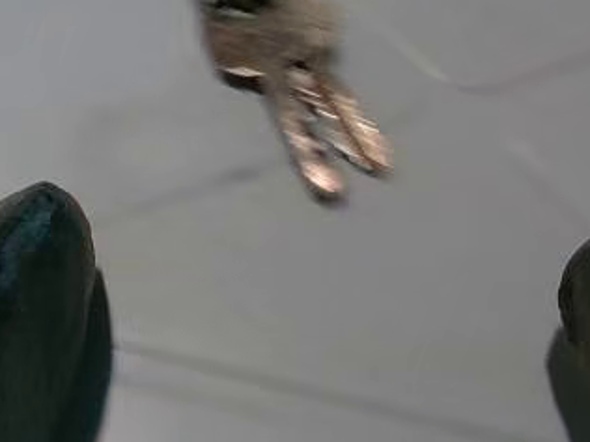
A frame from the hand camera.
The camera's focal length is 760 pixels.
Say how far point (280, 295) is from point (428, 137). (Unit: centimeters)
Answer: approx. 4.3 cm
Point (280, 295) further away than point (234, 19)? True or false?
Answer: false
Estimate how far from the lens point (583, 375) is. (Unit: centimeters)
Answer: approx. 10.7 cm
